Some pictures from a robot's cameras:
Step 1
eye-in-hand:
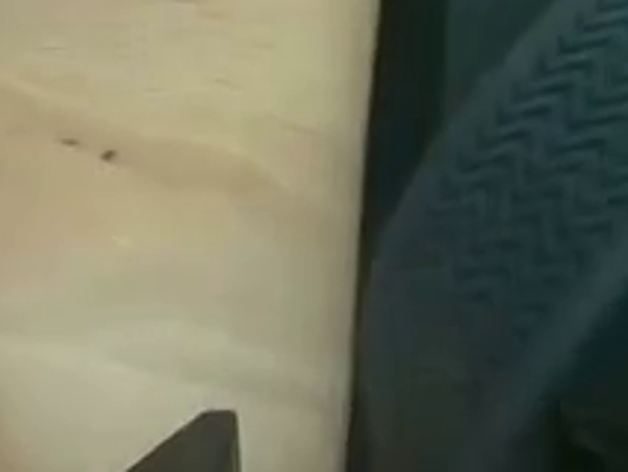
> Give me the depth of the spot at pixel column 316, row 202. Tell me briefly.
Maybe 16.6 cm.
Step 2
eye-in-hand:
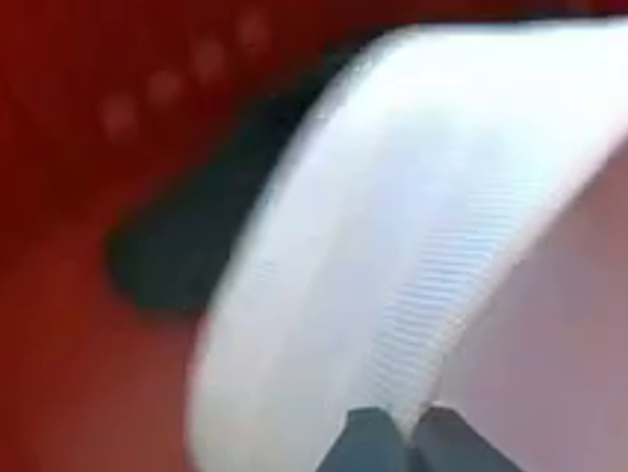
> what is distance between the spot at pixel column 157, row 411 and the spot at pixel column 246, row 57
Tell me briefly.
Roughly 22.5 cm.
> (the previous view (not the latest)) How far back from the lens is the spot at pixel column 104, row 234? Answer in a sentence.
That's 16.8 cm.
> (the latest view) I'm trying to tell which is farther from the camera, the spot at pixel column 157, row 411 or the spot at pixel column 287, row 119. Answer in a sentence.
The spot at pixel column 287, row 119 is the farther one.
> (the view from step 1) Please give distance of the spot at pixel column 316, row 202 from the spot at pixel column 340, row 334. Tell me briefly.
Somewhere around 2.4 cm.
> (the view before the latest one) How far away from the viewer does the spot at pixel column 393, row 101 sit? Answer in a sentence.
That's 15.6 cm.
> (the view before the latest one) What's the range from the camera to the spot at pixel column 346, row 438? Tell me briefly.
15.4 cm from the camera.
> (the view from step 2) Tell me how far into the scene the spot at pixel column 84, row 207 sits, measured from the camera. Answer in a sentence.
I'd say 58.9 cm.
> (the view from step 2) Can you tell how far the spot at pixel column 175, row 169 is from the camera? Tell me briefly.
About 59.9 cm.
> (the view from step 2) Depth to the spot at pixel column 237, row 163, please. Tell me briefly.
58.1 cm.
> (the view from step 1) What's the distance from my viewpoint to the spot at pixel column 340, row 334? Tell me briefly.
Estimated at 16.0 cm.
